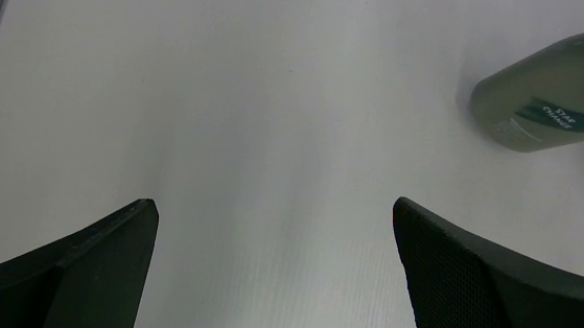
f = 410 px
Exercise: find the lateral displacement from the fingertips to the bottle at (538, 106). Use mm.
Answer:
Right: 205 mm.
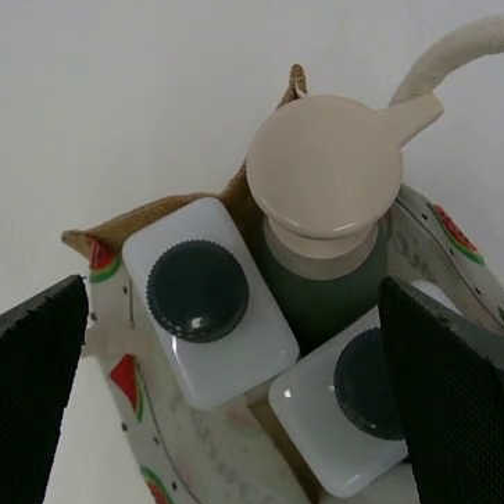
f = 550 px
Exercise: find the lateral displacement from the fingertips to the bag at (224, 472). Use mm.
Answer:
Left: 6 mm.
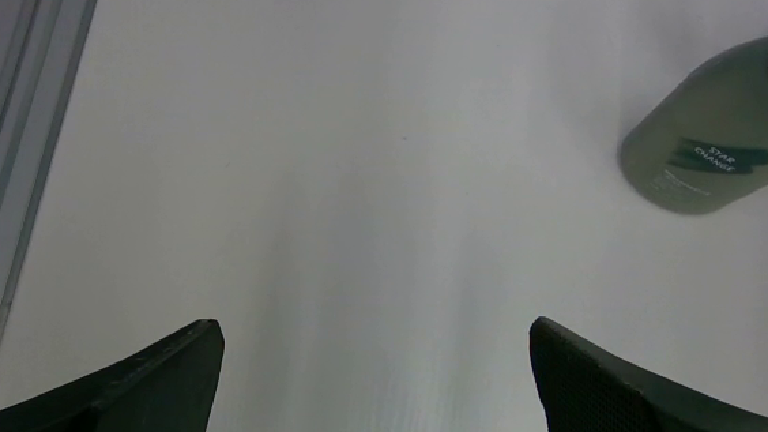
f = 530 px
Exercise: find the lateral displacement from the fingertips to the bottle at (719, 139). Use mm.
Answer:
Right: 201 mm.
